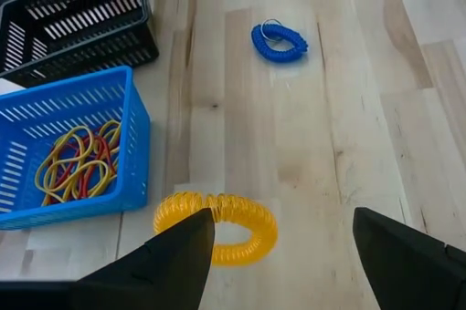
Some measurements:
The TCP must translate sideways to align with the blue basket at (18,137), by 24 centimeters left.
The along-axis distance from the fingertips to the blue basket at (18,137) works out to 17 centimeters.
